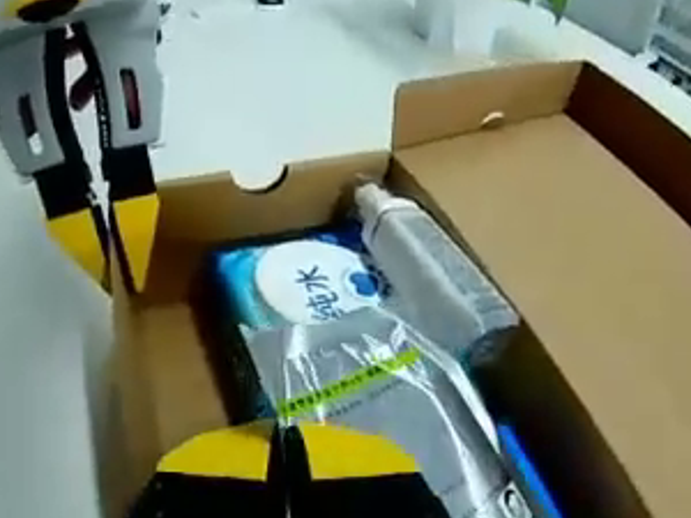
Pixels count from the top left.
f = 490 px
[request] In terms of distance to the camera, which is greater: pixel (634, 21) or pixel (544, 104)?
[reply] Pixel (634, 21).
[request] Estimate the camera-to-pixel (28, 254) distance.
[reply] Roughly 290 millimeters.
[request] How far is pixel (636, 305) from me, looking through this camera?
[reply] Roughly 197 millimeters.
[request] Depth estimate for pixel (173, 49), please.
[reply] Roughly 571 millimeters.
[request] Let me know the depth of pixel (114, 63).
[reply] Roughly 171 millimeters.
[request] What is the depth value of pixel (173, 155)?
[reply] Roughly 396 millimeters.
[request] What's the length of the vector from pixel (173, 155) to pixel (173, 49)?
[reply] Roughly 268 millimeters.
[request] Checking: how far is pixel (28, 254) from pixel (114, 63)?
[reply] Roughly 193 millimeters.
